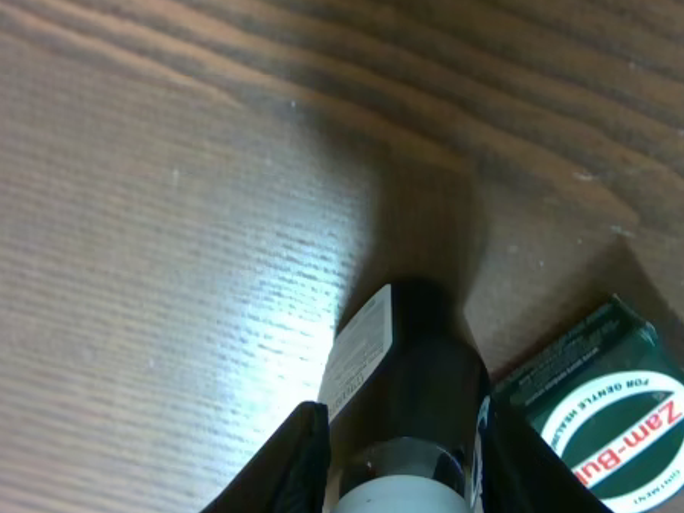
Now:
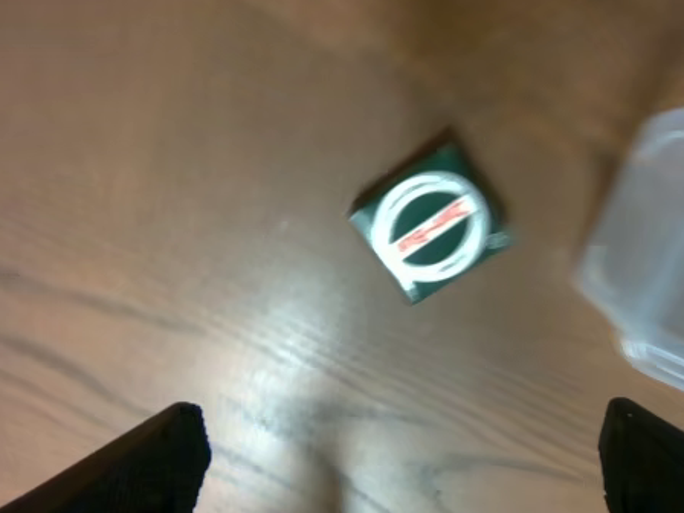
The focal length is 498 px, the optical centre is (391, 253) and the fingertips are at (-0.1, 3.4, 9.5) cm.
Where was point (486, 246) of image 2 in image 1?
out of view
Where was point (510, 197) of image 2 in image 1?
out of view
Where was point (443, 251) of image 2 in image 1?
[648, 471]
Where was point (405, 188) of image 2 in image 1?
[585, 396]
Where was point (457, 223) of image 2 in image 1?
[666, 433]
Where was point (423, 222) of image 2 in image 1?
[613, 439]
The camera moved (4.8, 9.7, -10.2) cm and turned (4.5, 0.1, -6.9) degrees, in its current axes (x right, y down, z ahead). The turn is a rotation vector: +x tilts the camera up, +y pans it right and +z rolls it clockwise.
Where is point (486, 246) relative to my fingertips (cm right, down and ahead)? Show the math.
In image 1: out of view, so can't triangulate
Depth by eye ≈ 26.0 cm
Right of the camera = (x - centre x) * depth / focal length = (486 - 391) * 26.0 / 498 = 5.0 cm
Down from the camera = (y - centre y) * depth / focal length = (246 - 253) * 26.0 / 498 = -0.4 cm
From the fingertips = (right, down, depth) - fingertips = (5.0, -0.4, 26.0) - (-0.1, 3.4, 9.5) = (5.1, -3.8, 16.5) cm
Would closing now pinch that exact spot? no
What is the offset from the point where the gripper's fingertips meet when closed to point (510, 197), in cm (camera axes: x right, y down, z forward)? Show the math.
In image 1: out of view, so can't triangulate
Depth by eye ≈ 28.1 cm
Right of the camera = (x - centre x) * depth / focal length = (510 - 391) * 28.1 / 498 = 6.7 cm
Down from the camera = (y - centre y) * depth / focal length = (197 - 253) * 28.1 / 498 = -3.2 cm
From the fingertips = (right, down, depth) - fingertips = (6.7, -3.2, 28.1) - (-0.1, 3.4, 9.5) = (6.8, -6.6, 18.6) cm
Would closing now pinch that exact spot? no
